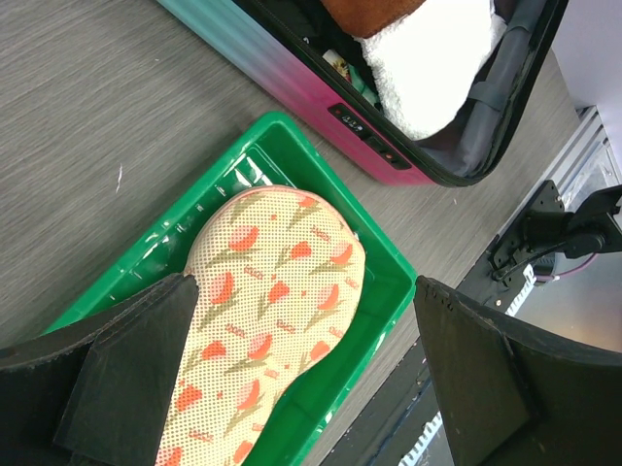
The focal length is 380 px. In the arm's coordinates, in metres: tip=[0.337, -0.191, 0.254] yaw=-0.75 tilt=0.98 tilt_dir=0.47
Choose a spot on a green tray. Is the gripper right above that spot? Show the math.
Green tray: at (273, 154)
Going straight down, the gripper lands at: (200, 260)
Gap right in the picture ≈ 0.078 m
Gap up in the picture ≈ 0.103 m
Picture right, in the arm's axes = (cos(yaw), sin(yaw)) = (cos(-0.75), sin(-0.75)) = (0.732, -0.682)
Picture up, in the arm's axes = (-sin(yaw), cos(yaw)) = (0.682, 0.732)
Move = gap right × picture right + gap up × picture up = 0.078 × (0.732, -0.682) + 0.103 × (0.682, 0.732) = (0.127, 0.022) m
Goal = tip + move = (0.337, -0.191) + (0.127, 0.022) = (0.464, -0.169) m
Length of the move = √(0.127² + 0.022²) = 0.129 m
Lined up (within 0.02 m)? 0.129 ≥ 0.02, so no
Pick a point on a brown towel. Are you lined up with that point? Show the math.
Brown towel: at (362, 18)
Going straight down, the gripper lands at: (200, 260)
Gap right in the picture ≈ 0.121 m
Gap up in the picture ≈ 0.207 m
Picture right, in the arm's axes = (cos(yaw), sin(yaw)) = (cos(-0.75), sin(-0.75)) = (0.732, -0.682)
Picture up, in the arm's axes = (-sin(yaw), cos(yaw)) = (0.682, 0.732)
Move = gap right × picture right + gap up × picture up = 0.121 × (0.732, -0.682) + 0.207 × (0.682, 0.732) = (0.230, 0.069) m
Goal = tip + move = (0.337, -0.191) + (0.230, 0.069) = (0.567, -0.122) m
Length of the move = √(0.230² + 0.069²) = 0.240 m
Lined up (within 0.02 m)? 0.240 ≥ 0.02, so no
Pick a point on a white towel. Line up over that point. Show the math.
White towel: at (426, 58)
Going straight down, the gripper lands at: (200, 260)
Gap right in the picture ≈ 0.204 m
Gap up in the picture ≈ 0.195 m
Picture right, in the arm's axes = (cos(yaw), sin(yaw)) = (cos(-0.75), sin(-0.75)) = (0.732, -0.682)
Picture up, in the arm's axes = (-sin(yaw), cos(yaw)) = (0.682, 0.732)
Move = gap right × picture right + gap up × picture up = 0.204 × (0.732, -0.682) + 0.195 × (0.682, 0.732) = (0.282, 0.004) m
Goal = tip + move = (0.337, -0.191) + (0.282, 0.004) = (0.619, -0.187) m
Length of the move = √(0.282² + 0.004²) = 0.282 m
Lined up to begin with (within 0.02 m)? 0.282 ≥ 0.02, so no
